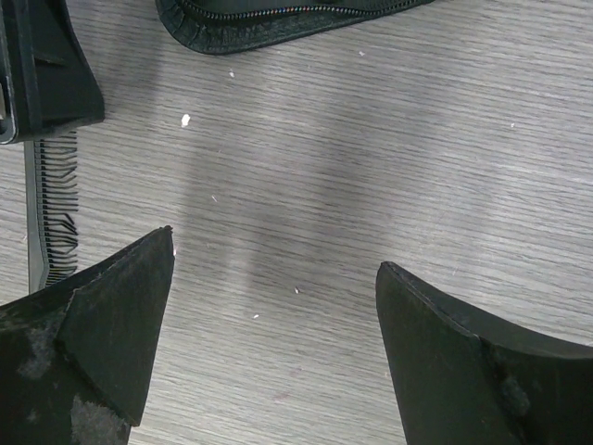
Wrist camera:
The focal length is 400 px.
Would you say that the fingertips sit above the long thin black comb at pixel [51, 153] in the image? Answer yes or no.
no
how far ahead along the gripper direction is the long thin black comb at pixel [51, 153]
0.065m
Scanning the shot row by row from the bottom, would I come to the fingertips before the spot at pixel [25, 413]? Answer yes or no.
no
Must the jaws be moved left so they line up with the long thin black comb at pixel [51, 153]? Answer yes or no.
yes
